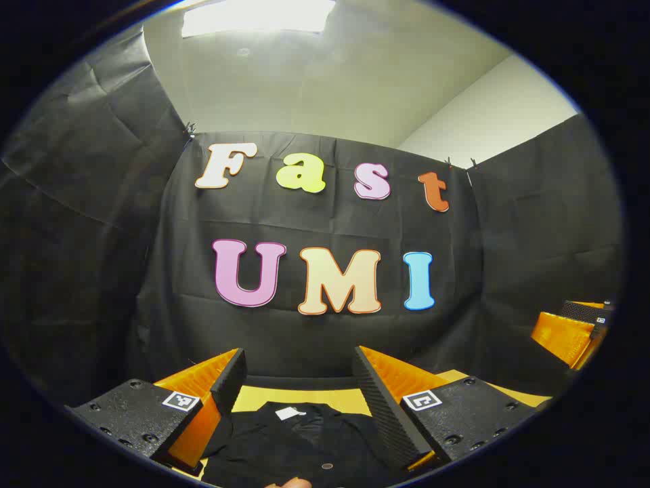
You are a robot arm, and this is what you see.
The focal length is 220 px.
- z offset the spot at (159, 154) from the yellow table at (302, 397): 15.8 centimetres
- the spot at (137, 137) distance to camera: 48.0 centimetres
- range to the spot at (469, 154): 134.2 centimetres
